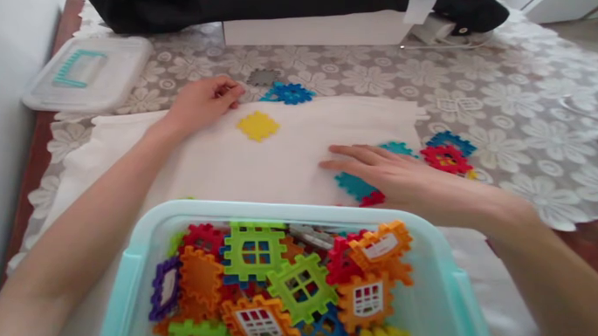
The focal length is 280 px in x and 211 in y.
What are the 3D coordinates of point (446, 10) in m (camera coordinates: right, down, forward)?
(0.255, -0.362, 0.490)

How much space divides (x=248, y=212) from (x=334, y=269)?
0.086 metres

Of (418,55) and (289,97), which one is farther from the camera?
(418,55)

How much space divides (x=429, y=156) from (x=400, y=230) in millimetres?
224

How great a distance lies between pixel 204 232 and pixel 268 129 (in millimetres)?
209

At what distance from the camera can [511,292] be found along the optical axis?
0.379 meters

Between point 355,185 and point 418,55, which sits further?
point 418,55

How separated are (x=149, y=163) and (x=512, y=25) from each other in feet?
2.674

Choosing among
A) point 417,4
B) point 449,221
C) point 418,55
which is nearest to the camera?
point 449,221

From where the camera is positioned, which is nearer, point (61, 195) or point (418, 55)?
point (61, 195)

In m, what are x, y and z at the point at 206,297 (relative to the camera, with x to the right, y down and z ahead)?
(-0.081, 0.144, 0.256)

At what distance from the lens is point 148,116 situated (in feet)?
1.222

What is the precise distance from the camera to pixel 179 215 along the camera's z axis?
0.217 metres

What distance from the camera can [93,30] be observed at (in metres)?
0.456

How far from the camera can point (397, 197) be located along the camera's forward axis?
1.044 feet

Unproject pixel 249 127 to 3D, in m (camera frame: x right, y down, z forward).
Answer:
(-0.073, -0.079, 0.402)

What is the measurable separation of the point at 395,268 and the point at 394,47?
1.680 feet

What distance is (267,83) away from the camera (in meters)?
0.447

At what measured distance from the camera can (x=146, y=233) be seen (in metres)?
0.207

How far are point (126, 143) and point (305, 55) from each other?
0.391 m

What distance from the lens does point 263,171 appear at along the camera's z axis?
386mm

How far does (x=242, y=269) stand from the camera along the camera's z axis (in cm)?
24.9

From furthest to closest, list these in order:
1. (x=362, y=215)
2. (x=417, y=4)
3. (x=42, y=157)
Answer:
(x=417, y=4) → (x=42, y=157) → (x=362, y=215)
